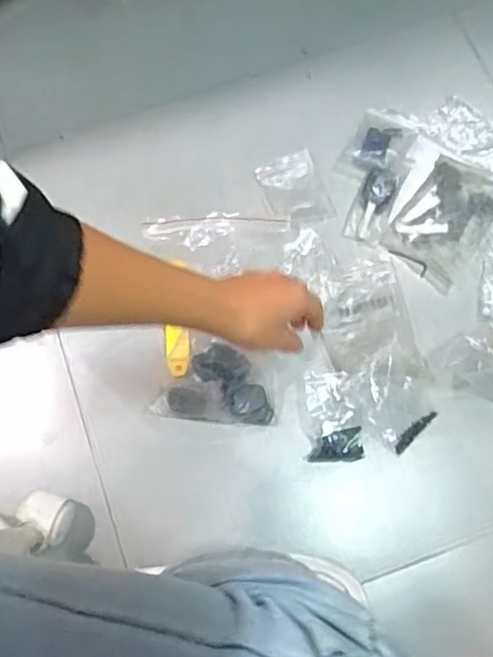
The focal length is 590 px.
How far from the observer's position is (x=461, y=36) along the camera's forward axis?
0.772 metres

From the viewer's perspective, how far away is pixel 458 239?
675mm

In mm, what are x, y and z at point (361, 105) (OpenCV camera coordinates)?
(139, -270, 737)

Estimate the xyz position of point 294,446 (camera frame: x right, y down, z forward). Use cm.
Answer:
(5.0, 12.3, 61.4)

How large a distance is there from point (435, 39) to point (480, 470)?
534 millimetres

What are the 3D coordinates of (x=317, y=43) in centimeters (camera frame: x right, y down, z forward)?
(8.6, -34.9, 74.7)

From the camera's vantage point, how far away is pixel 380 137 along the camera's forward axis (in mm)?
713

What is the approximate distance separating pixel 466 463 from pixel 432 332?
0.140 meters

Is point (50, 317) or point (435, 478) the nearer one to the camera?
point (50, 317)

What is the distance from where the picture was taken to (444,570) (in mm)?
578

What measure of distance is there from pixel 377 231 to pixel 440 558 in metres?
0.354

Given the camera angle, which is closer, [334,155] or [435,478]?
[435,478]

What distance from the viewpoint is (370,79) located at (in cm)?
74.7

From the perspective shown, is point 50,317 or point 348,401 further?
point 348,401

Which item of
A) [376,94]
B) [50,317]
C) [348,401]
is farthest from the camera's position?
[376,94]

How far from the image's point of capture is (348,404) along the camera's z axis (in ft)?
1.972

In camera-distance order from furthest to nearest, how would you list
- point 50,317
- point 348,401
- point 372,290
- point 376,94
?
point 376,94, point 372,290, point 348,401, point 50,317

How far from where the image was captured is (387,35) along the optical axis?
76.2cm

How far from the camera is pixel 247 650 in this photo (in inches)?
6.34

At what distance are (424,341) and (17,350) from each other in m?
0.438

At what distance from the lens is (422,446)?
615 mm

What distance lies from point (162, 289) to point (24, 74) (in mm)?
555

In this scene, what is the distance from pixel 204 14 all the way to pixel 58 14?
20.0 centimetres
